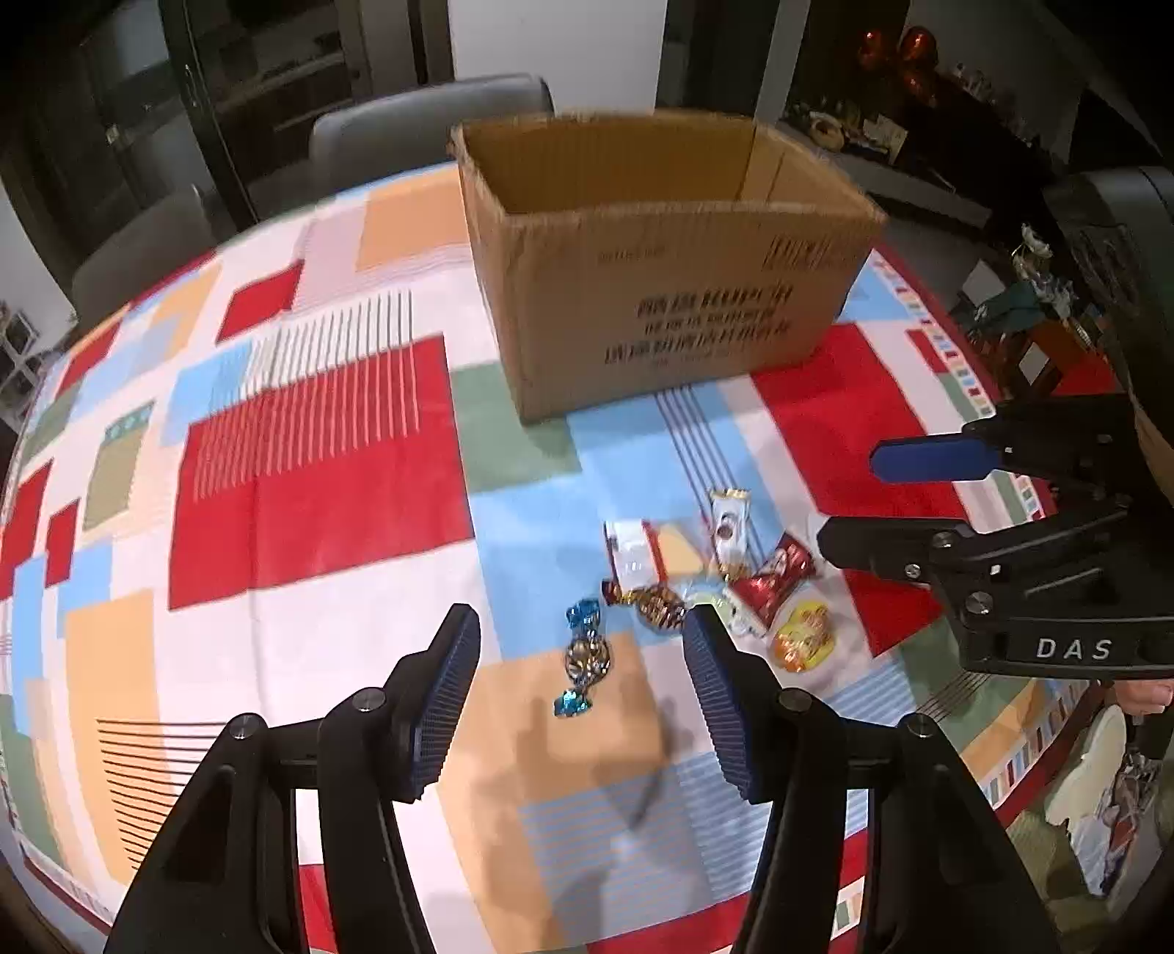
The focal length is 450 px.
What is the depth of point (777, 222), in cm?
17.8
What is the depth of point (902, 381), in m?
0.329
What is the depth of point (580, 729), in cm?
21.6
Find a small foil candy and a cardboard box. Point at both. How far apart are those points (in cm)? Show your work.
Small foil candy: at (588, 654), depth ~ 22.1 cm
Cardboard box: at (662, 249), depth ~ 18.2 cm
Offset in the image plane ~ 19.6 cm
Depth offset = 22.1 - 18.2 = 3.9 cm
Distance = sqrt(offset in the image plane**2 + depth offset**2) = sqrt(19.6**2 + 3.9**2) = 20.0 cm
